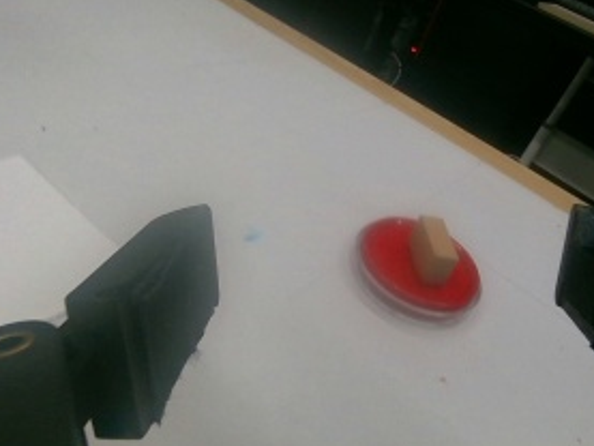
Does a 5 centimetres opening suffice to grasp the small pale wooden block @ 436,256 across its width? Yes.
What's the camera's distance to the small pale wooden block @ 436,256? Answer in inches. 9.8 inches.
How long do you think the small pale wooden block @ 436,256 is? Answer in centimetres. 3.8 centimetres.
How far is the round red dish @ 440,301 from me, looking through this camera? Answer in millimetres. 254 millimetres.
